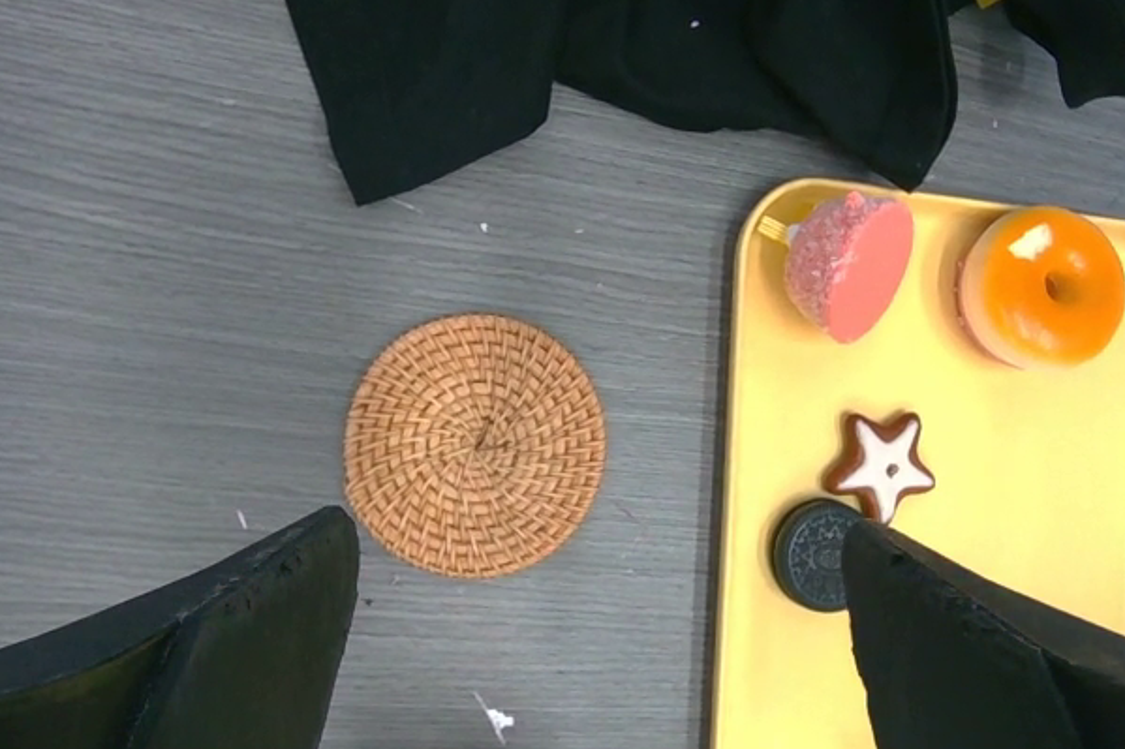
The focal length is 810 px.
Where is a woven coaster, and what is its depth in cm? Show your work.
Location: (472, 430)
Edge pixels: (474, 314), (474, 577)
Size in pixels = 577 − 314 = 263 px
Real size ≈ 9.8 cm
Depth = focal length × real size / size in pixels = 810 × 9.8 / 263 = 30.2 cm
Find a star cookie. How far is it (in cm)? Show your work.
Location: (881, 473)
Edge pixels: (832, 468), (924, 468)
Size in pixels = 924 − 832 = 92 px
Real size ≈ 4.0 cm
Depth = focal length × real size / size in pixels = 810 × 4.0 / 92 = 35.2 cm
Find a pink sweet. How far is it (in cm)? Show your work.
Location: (849, 254)
Edge pixels: (819, 328), (871, 197)
Size in pixels = √((871 − 819)² + (328 − 197)²) = 141 px
Real size ≈ 4.9 cm
Depth = focal length × real size / size in pixels = 810 × 4.9 / 141 = 28.1 cm
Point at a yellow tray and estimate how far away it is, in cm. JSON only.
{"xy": [1043, 442], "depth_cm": 36.6}
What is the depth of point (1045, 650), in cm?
8.3
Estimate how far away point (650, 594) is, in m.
0.325
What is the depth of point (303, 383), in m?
0.290
